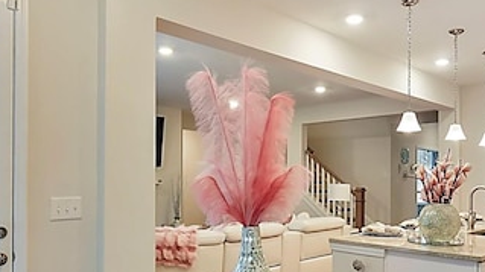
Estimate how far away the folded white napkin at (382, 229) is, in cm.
374.3
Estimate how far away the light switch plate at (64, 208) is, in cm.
248.6
